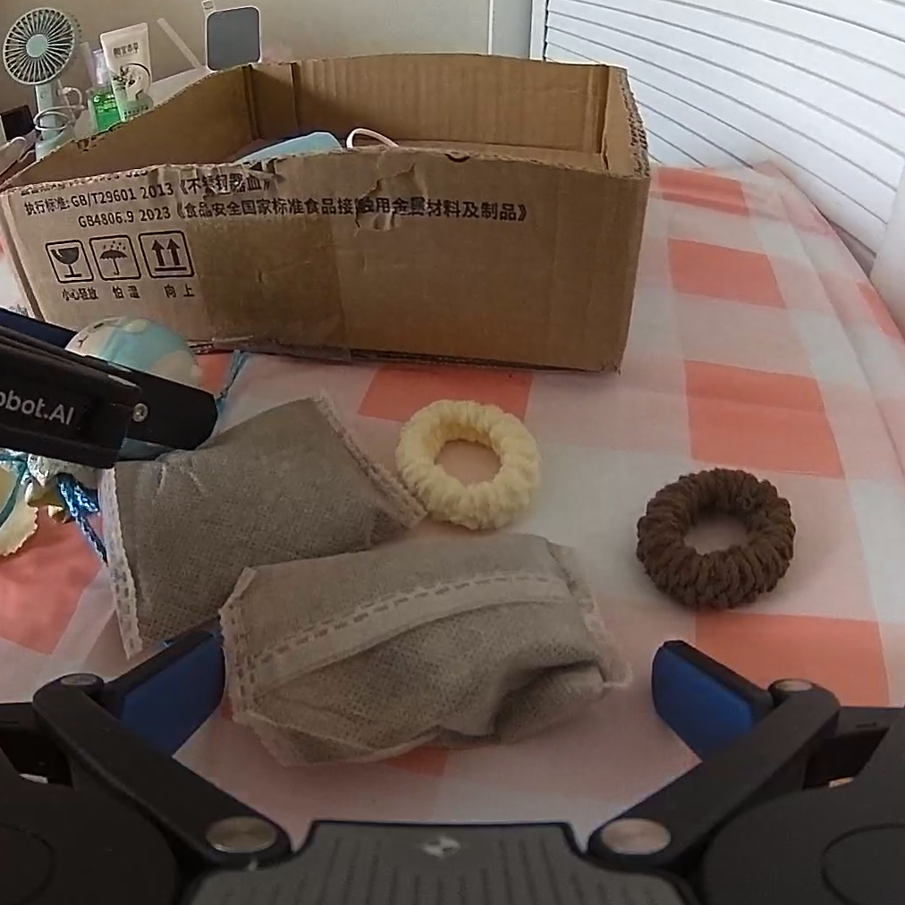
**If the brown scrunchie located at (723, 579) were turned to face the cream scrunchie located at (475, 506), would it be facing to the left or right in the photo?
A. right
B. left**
B

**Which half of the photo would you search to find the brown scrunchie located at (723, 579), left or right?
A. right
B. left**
A

